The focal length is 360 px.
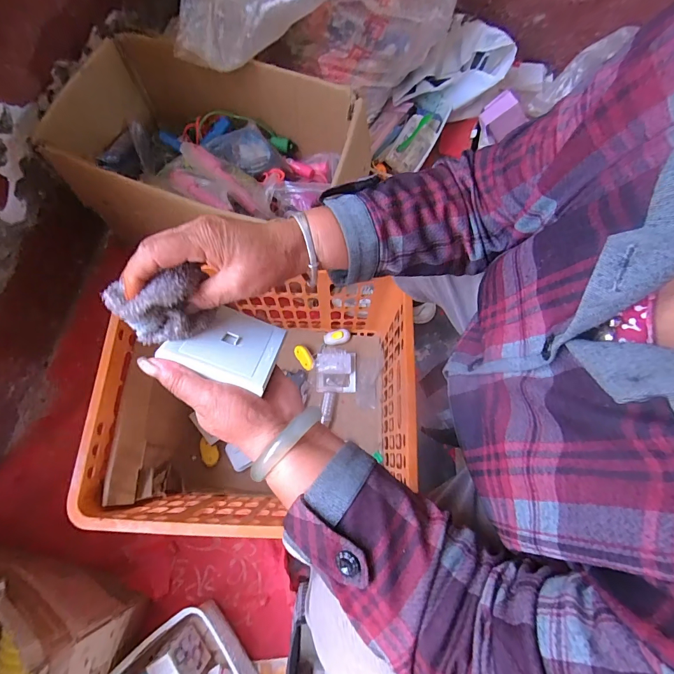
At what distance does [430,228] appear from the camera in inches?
12.92

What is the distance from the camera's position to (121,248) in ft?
3.292

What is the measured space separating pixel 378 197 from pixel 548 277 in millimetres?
155

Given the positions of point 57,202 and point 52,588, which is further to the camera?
point 57,202

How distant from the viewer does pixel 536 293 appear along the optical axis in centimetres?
25.4

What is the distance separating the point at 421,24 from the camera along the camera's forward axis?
72.4cm

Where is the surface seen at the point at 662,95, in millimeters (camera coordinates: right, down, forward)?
(167, -124, 186)

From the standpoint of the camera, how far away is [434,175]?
33.2 cm

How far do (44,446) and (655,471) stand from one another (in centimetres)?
103.7

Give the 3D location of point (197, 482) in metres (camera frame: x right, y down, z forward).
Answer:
(-0.286, 0.299, 0.745)

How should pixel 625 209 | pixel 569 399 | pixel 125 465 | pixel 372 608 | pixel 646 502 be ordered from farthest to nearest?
pixel 125 465, pixel 372 608, pixel 569 399, pixel 625 209, pixel 646 502

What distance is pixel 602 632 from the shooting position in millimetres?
170

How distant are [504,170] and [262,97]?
27.59 inches

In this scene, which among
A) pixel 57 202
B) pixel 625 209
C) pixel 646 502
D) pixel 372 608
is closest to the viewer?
pixel 646 502

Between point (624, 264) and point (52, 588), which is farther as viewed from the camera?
point (52, 588)

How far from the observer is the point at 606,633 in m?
0.167

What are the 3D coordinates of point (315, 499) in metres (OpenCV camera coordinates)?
(-0.016, 0.115, 0.257)

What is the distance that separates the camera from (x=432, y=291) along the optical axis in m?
0.513

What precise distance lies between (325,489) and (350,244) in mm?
194

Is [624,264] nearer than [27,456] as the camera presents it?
Yes

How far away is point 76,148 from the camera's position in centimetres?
76.4

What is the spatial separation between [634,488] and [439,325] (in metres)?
0.718

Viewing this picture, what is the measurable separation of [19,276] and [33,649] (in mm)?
662
